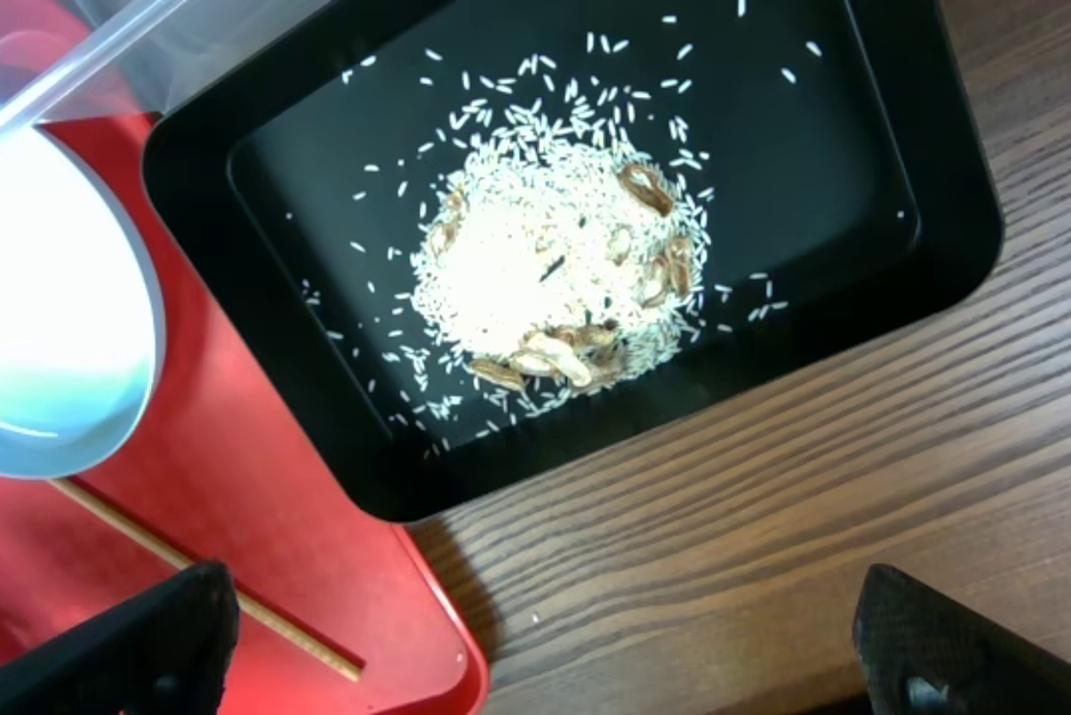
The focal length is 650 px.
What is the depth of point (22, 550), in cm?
36.8
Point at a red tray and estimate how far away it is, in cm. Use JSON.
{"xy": [217, 476], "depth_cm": 33.3}
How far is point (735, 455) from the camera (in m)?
0.297
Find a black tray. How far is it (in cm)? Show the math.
Position in the image: (855, 208)
Endpoints: (231, 319), (944, 37)
Apparent size = √((944 - 231)² + (319 - 37)²) = 767 px
True size ≈ 27.0 cm
Depth = focal length × true size / apparent size = 650 × 27.0 / 767 = 22.9 cm
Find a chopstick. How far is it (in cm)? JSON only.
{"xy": [62, 484], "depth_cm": 34.4}
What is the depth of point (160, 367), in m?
0.296
